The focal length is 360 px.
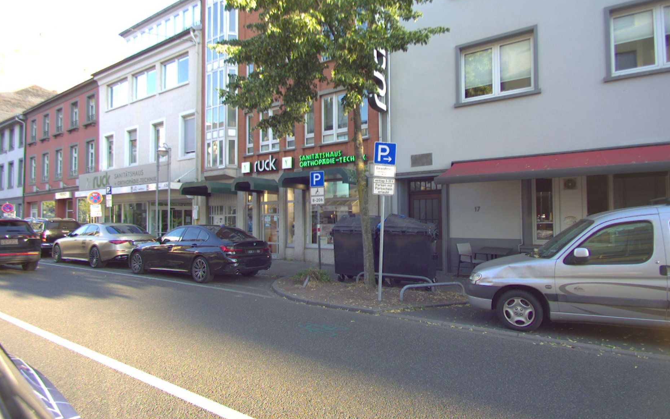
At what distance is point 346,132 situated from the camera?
475 inches

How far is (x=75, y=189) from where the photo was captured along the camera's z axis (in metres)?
22.7

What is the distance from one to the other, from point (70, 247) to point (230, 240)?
790 cm

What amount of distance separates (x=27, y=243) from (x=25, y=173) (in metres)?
23.7

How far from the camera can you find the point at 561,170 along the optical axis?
7.10 m

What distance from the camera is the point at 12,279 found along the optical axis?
926cm

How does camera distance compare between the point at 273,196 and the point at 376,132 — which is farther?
the point at 273,196

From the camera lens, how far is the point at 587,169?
685cm

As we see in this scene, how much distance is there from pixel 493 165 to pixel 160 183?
13.3 metres

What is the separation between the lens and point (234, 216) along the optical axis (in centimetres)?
1695

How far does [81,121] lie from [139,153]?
23.9 feet

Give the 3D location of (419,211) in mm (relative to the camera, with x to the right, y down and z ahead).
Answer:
(2542, 49, 10951)

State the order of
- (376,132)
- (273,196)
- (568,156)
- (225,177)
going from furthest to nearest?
1. (273,196)
2. (225,177)
3. (376,132)
4. (568,156)

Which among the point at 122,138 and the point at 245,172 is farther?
the point at 122,138

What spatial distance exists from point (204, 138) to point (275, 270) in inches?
287

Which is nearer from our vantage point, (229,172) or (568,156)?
(568,156)

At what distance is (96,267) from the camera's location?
38.5ft

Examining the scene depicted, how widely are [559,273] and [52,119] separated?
3136 centimetres

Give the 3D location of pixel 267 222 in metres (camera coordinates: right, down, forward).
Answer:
(-2.63, 0.48, 13.96)

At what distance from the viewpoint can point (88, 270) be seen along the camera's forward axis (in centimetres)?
1161

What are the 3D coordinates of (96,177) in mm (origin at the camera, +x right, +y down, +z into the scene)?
(-12671, -1655, 18943)

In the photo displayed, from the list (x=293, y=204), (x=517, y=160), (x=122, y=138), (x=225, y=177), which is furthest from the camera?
(x=122, y=138)

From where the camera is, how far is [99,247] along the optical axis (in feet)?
38.1
